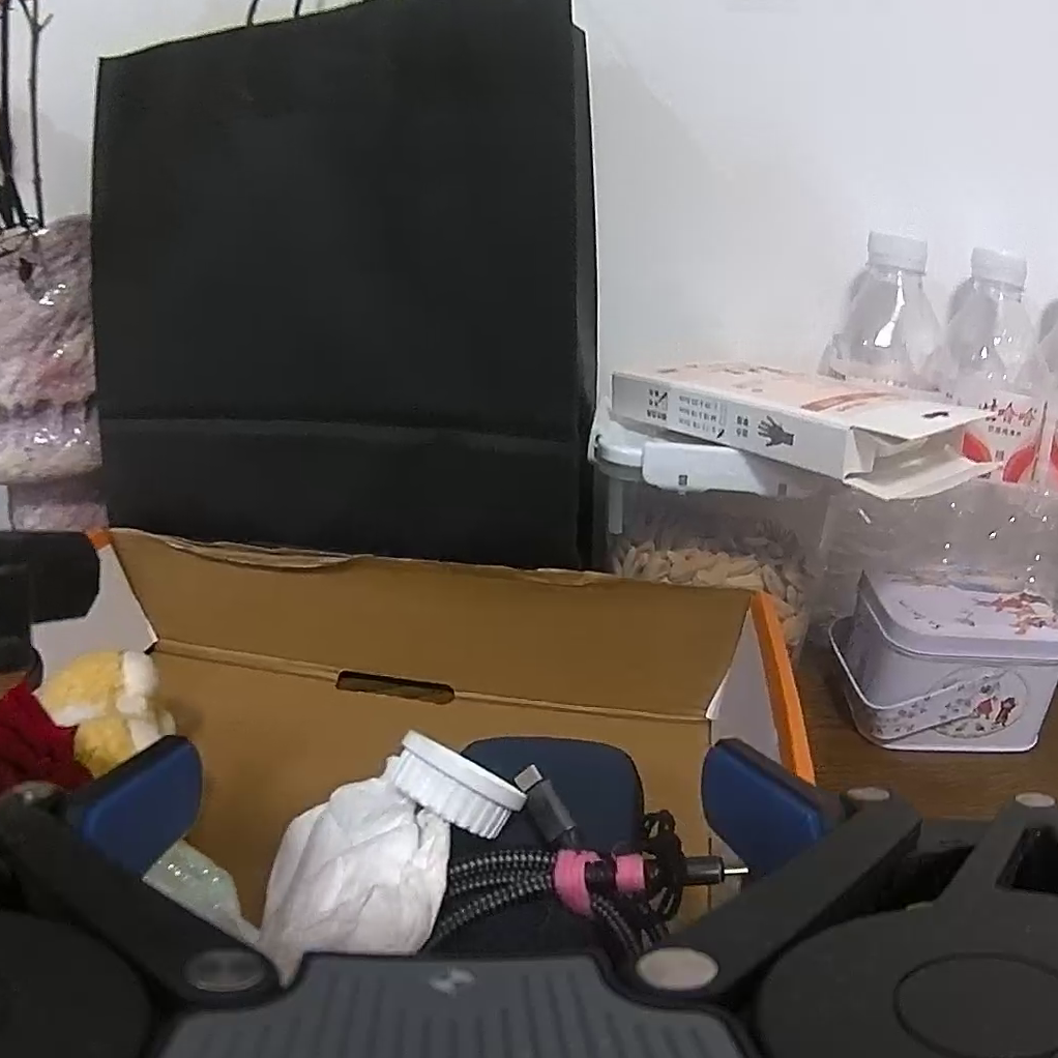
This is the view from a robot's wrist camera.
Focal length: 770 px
[request] longest dimension the white cap at [449, 785]
Use m. No need to be exact.
[reply] roughly 0.04 m
[request] What's the white cap at [449, 785]'s width? Use m. No need to be exact.
[reply] roughly 0.02 m
[request] So how far away from us is the box at [880, 439] in this picture? Use m. No need to be exact.
[reply] roughly 0.25 m
[request] So how far away from us is the white cap at [449, 785] in this picture? Use m. No need to be exact.
[reply] roughly 0.21 m
